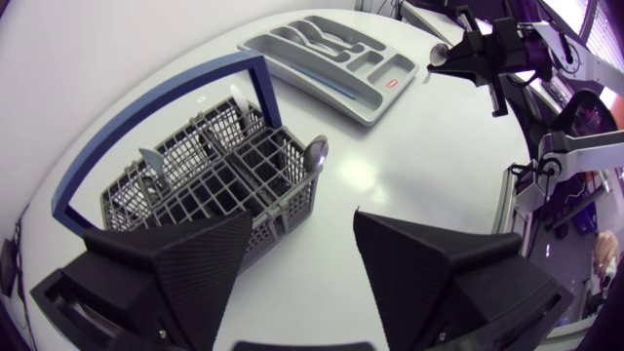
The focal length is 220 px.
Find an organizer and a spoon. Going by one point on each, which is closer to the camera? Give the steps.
Organizer: pixel (322, 61), depth ≈ 42.9 cm
Spoon: pixel (315, 154), depth ≈ 18.5 cm
Comparison: 18.5 < 42.9
Closer to the camera: spoon
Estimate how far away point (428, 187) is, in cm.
31.6
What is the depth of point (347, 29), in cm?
52.9
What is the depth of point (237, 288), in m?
0.237
